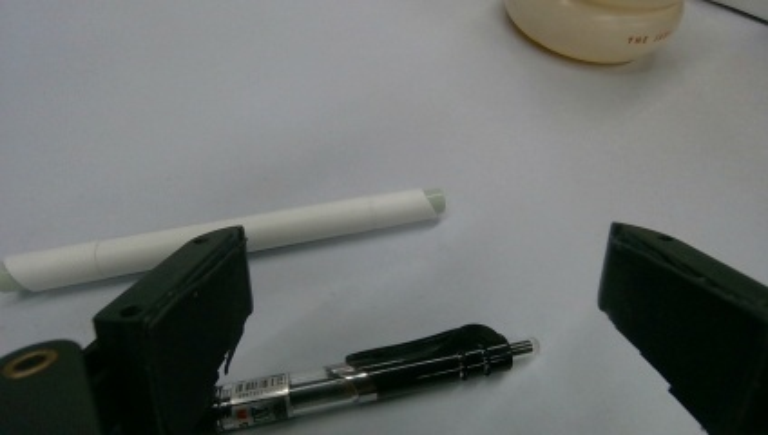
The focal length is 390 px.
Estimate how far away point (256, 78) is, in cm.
19.7
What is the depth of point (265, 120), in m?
0.181
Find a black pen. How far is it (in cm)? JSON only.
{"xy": [381, 376], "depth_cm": 11.5}
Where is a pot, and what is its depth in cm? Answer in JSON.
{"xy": [595, 28], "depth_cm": 20.5}
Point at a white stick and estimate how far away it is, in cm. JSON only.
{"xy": [288, 227], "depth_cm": 14.0}
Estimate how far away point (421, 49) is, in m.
0.223
